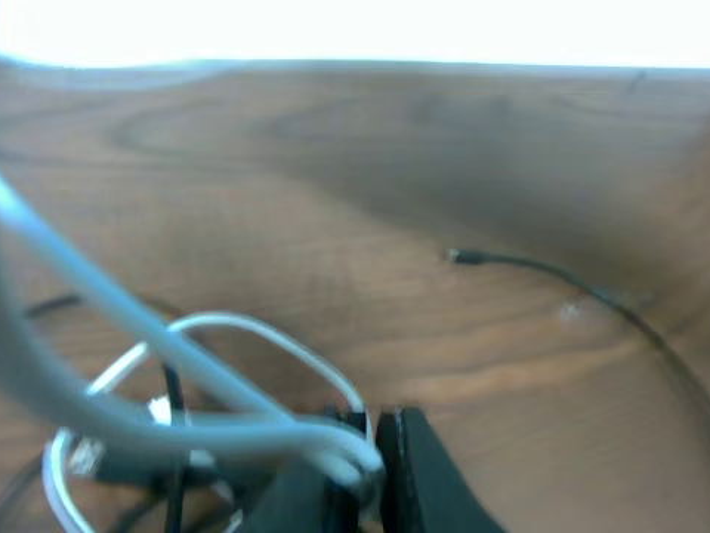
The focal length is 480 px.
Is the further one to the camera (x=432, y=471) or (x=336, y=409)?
(x=336, y=409)

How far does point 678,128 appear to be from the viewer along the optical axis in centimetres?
49.5

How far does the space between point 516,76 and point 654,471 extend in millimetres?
405

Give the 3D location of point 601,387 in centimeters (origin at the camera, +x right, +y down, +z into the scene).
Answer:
(14.5, 7.1, 27.5)

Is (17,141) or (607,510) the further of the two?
(17,141)

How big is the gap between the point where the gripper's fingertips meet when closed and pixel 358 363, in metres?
0.17

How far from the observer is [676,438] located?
26.1 cm

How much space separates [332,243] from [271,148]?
0.329ft

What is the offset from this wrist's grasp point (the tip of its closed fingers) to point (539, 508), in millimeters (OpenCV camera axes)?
(86, 83, 131)

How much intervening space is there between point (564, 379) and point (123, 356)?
9.45 inches

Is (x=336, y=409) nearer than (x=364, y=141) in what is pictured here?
Yes

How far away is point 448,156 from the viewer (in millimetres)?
394

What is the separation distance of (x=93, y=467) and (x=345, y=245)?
179mm

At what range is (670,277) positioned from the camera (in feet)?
1.13

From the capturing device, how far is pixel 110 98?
1.210 feet

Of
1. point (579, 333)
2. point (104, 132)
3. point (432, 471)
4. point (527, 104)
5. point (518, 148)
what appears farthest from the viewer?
point (527, 104)

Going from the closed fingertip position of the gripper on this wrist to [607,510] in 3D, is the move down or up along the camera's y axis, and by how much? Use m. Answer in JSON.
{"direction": "down", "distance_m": 0.087}

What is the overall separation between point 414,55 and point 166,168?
0.28m

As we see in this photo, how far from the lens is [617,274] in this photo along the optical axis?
1.110 feet

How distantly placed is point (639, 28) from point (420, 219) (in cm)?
41.0

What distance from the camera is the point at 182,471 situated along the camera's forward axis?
212mm

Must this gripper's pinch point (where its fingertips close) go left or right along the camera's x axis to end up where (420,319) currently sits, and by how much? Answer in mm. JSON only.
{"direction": "right", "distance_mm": 36}

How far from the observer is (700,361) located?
0.979ft

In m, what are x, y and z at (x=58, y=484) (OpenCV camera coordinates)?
(-0.123, 0.091, 0.203)

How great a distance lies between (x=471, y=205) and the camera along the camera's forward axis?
1.178 feet

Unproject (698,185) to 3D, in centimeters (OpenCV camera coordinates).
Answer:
(32.1, -7.5, 43.1)

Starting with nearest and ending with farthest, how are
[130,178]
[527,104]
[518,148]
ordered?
[130,178] < [518,148] < [527,104]
